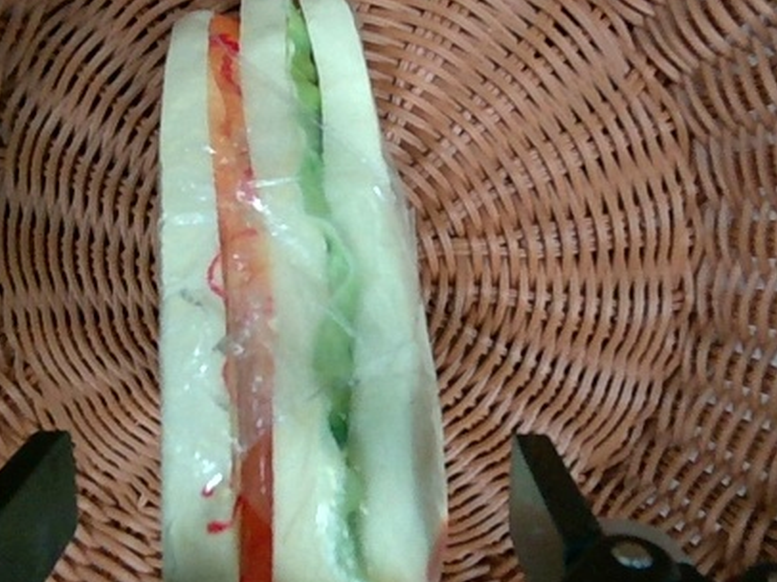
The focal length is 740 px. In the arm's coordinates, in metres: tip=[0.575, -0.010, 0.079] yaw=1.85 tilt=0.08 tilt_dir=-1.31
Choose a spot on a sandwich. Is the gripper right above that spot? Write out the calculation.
Sandwich: at (291, 370)
Spot straight below the gripper: (298, 444)
Gap right in the image ≈ 0.004 m
Gap up in the image ≈ 0.028 m
Image right, in the arm's axes = (cos(yaw), sin(yaw)) = (cos(1.85), sin(1.85)) = (-0.276, 0.961)
Image up, in the arm's axes = (-sin(yaw), cos(yaw)) = (-0.961, -0.276)
Move = gap right × image right + gap up × image up = 0.004 × (-0.276, 0.961) + 0.028 × (-0.961, -0.276) = (-0.028, -0.004) m
Target = tip + move = (0.575, -0.010) + (-0.028, -0.004) = (0.547, -0.014) m
Length of the move = √((-0.028)² + (-0.004)²) = 0.028 m
Lined up (within 0.02 m)? 0.028 ≥ 0.02, so no
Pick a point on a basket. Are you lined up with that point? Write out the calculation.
Basket: at (655, 217)
Spot straight below the gripper: (298, 444)
Gap right in the image ≈ 0.096 m
Gap up in the image ≈ 0.039 m
Image right, in the arm's axes = (cos(yaw), sin(yaw)) = (cos(1.85), sin(1.85)) = (-0.276, 0.961)
Image up, in the arm's axes = (-sin(yaw), cos(yaw)) = (-0.961, -0.276)
Move = gap right × image right + gap up × image up = 0.096 × (-0.276, 0.961) + 0.039 × (-0.961, -0.276) = (-0.064, 0.081) m
Target = tip + move = (0.575, -0.010) + (-0.064, 0.081) = (0.511, 0.071) m
Length of the move = √((-0.064)² + 0.081²) = 0.103 m
Lined up (within 0.02 m)? 0.103 ≥ 0.02, so no
